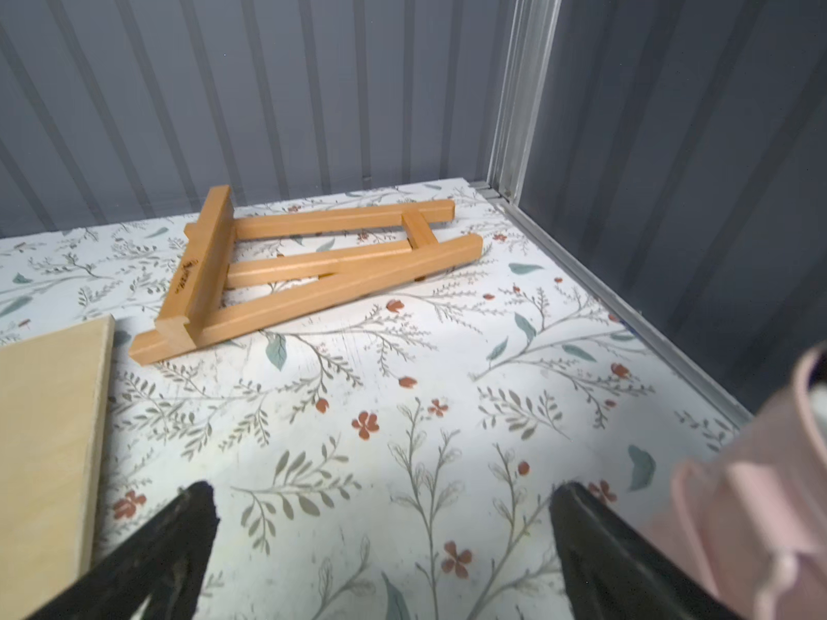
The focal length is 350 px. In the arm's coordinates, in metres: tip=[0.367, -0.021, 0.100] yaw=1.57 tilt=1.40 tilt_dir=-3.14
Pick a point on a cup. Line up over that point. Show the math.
Cup: at (747, 515)
Going straight down, the gripper lands at: (392, 608)
Offset right in the picture ≈ 0.089 m
Offset up in the picture ≈ -0.006 m, ignoring height (the point only appears above the landing spot because of the viewpoint)
Picture right, in the arm's axes = (cos(yaw), sin(yaw)) = (cos(1.57), sin(1.57)) = (0.001, 1.000)
Picture up, in the arm's axes = (-sin(yaw), cos(yaw)) = (-1.000, 0.001)
Move = offset right · picture right + offset up · picture up = 0.089 · (0.001, 1.000) + (-0.006) · (-1.000, 0.001) = (0.006, 0.089) m
Target = tip + move = (0.367, -0.021) + (0.006, 0.089) = (0.373, 0.068) m
Length of the move = √(0.006² + 0.089²) = 0.089 m
Lined up already (within 0.02 m)? 0.089 ≥ 0.02, so no
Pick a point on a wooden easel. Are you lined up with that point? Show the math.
Wooden easel: at (305, 267)
Going straight down, the gripper lands at: (392, 608)
Offset right in the picture ≈ -0.080 m
Offset up in the picture ≈ 0.225 m
Picture right, in the arm's axes = (cos(yaw), sin(yaw)) = (cos(1.57), sin(1.57)) = (0.001, 1.000)
Picture up, in the arm's axes = (-sin(yaw), cos(yaw)) = (-1.000, 0.001)
Move = offset right · picture right + offset up · picture up = -0.080 · (0.001, 1.000) + 0.225 · (-1.000, 0.001) = (-0.225, -0.080) m
Target = tip + move = (0.367, -0.021) + (-0.225, -0.080) = (0.142, -0.101) m
Length of the move = √((-0.225)² + (-0.080)²) = 0.239 m
Lined up (within 0.02 m)? 0.239 ≥ 0.02, so no
